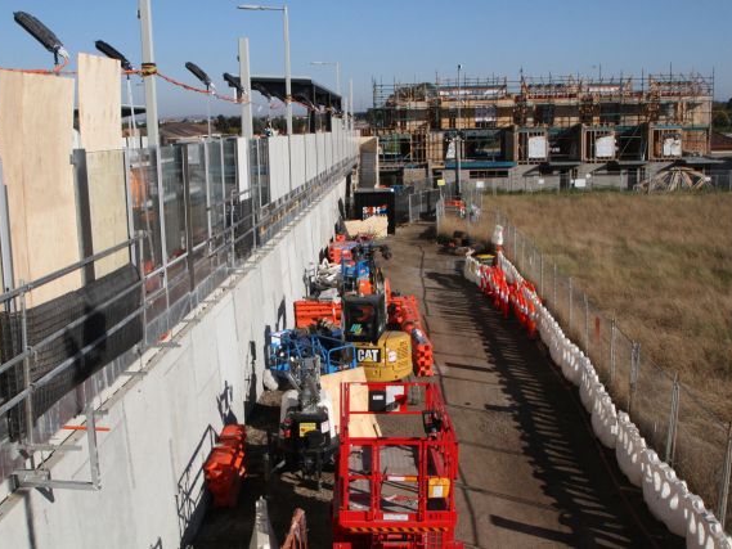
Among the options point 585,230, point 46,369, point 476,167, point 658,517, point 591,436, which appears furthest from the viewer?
point 476,167

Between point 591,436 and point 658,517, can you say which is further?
point 591,436

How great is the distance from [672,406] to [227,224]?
783cm

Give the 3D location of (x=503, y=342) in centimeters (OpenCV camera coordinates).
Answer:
(332, 164, 2034)

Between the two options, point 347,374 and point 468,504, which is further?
point 347,374

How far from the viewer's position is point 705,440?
13558 mm

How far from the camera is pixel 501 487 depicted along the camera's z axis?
40.2 feet

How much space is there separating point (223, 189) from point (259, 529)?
7193mm

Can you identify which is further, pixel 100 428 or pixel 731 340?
pixel 731 340

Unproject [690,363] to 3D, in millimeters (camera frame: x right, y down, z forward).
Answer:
(6930, 1898, 18098)

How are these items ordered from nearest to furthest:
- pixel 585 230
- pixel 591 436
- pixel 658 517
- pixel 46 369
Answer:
pixel 46 369
pixel 658 517
pixel 591 436
pixel 585 230

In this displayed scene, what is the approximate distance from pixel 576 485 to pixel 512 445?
1650 mm

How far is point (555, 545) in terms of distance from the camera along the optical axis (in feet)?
34.9

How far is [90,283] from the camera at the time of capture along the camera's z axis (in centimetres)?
808

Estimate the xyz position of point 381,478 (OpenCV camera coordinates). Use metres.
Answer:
(0.18, 2.33, 9.58)

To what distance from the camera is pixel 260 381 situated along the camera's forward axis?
15.6m

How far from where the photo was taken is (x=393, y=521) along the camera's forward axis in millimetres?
9444

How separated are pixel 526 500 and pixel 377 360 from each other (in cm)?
530

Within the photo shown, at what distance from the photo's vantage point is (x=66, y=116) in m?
7.45

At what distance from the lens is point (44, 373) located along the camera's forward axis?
6.78 meters

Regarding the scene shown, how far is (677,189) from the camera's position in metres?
64.4

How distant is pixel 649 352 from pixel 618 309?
4882 millimetres

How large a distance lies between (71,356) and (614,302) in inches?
782
